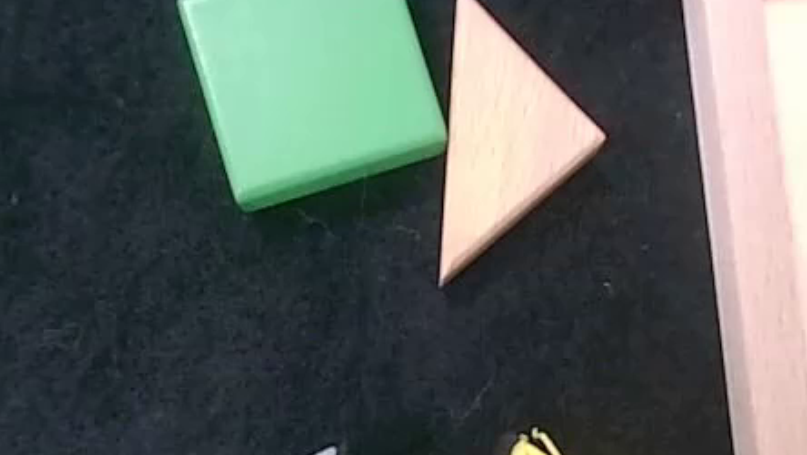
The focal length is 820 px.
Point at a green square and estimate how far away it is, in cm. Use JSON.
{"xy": [308, 68], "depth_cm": 13.1}
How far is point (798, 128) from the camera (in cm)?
13.7
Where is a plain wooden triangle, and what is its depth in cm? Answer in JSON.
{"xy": [509, 130], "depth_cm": 13.1}
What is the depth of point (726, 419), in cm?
13.5
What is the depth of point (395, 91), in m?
0.131
